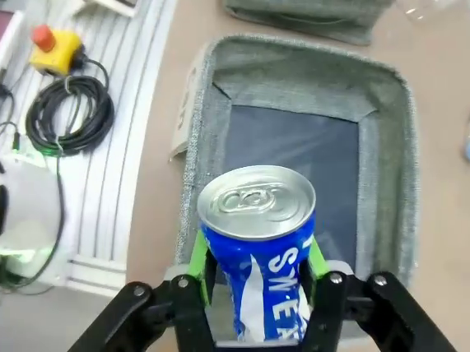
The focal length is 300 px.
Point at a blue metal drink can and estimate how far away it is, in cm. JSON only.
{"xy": [256, 208], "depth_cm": 11.1}
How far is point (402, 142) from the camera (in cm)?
29.4
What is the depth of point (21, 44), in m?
0.461
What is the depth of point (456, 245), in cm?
34.5
